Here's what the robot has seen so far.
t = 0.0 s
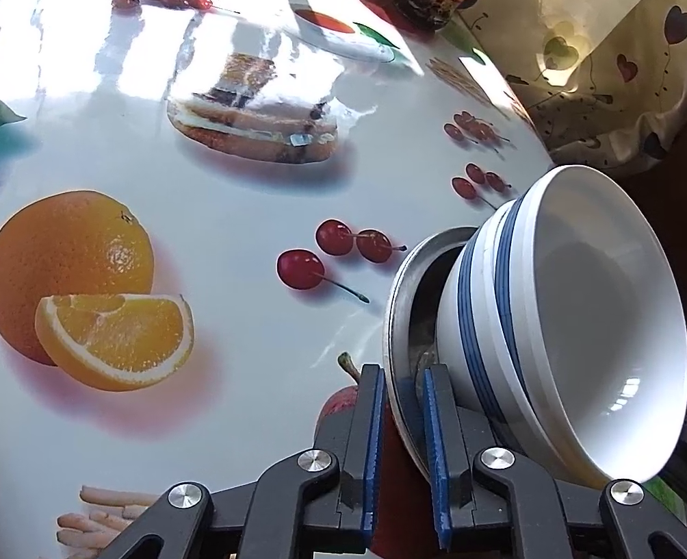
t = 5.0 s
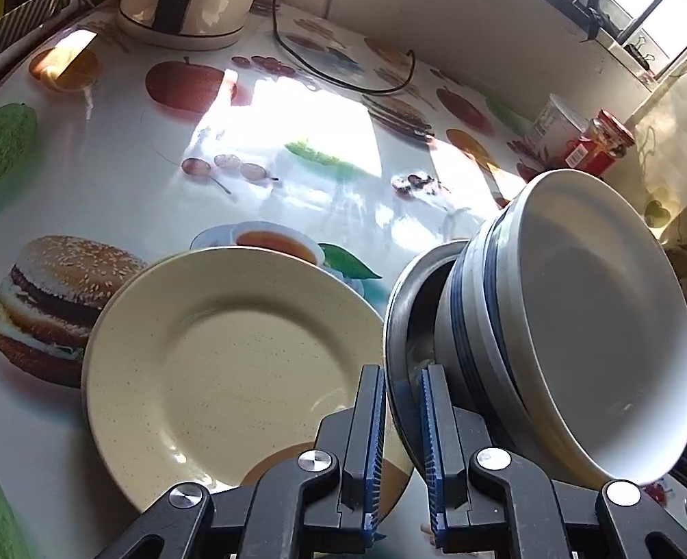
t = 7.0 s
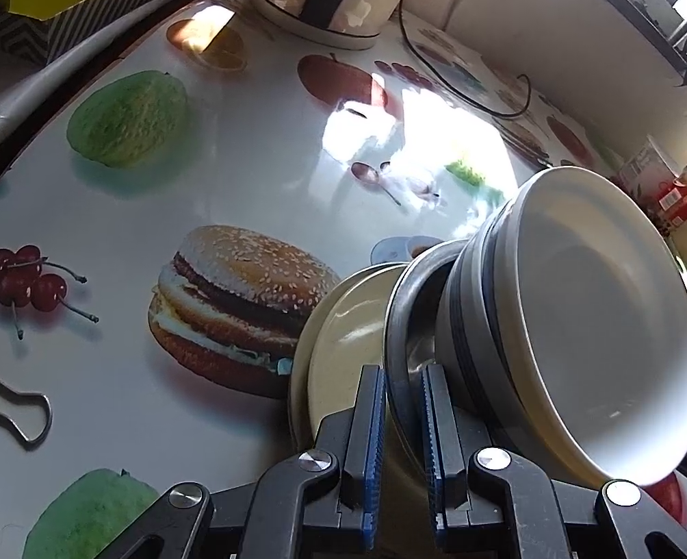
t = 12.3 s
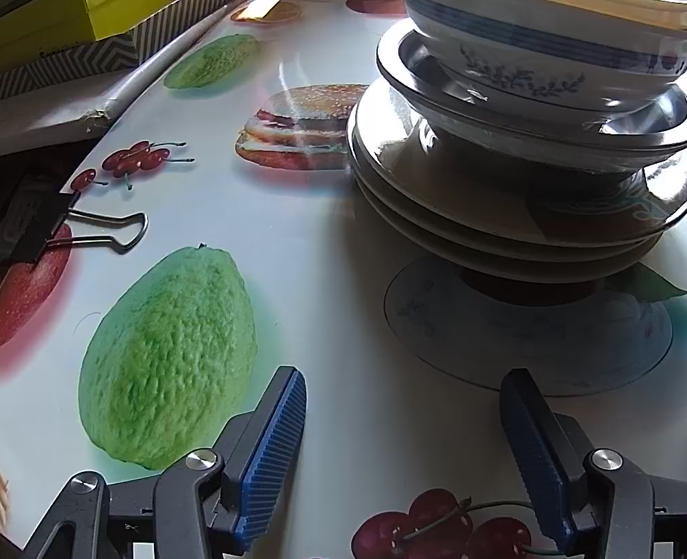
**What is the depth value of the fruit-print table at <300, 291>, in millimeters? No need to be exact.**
approximately 150 mm

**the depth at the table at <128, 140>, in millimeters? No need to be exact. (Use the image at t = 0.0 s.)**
approximately 151 mm

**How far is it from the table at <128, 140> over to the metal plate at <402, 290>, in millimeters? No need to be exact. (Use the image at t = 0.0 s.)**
approximately 126 mm

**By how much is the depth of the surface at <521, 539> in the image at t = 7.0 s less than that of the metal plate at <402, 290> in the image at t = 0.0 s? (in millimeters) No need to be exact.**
84 mm

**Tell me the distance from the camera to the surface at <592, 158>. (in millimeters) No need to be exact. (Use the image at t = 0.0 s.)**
approximately 524 mm

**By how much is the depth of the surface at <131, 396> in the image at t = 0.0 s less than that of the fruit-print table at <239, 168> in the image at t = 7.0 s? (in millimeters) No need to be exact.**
114 mm

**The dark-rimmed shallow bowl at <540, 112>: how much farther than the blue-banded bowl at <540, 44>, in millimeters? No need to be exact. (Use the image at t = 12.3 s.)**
approximately 20 mm

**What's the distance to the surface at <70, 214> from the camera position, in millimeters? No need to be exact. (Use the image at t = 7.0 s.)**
approximately 172 mm

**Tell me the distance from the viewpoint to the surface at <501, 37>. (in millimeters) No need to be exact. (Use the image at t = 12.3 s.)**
approximately 88 mm

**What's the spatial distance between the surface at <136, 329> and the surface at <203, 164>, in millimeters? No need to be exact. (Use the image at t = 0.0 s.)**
approximately 76 mm

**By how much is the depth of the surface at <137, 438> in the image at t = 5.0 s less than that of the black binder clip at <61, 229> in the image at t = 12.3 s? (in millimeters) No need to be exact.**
49 mm

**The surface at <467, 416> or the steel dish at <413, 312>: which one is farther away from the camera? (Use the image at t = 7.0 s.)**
the steel dish at <413, 312>

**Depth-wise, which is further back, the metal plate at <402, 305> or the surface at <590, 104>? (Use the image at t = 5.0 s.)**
the surface at <590, 104>

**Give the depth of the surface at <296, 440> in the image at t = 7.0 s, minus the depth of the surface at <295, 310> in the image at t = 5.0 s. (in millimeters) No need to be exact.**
-54 mm

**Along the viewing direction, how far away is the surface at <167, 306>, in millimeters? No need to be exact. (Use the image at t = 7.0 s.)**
approximately 174 mm

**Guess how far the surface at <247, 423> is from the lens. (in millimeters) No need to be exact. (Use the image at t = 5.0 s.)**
approximately 167 mm

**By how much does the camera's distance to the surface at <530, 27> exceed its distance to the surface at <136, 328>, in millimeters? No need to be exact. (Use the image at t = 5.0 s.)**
approximately 366 mm

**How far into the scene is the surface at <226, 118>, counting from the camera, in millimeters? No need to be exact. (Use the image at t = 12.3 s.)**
approximately 226 mm

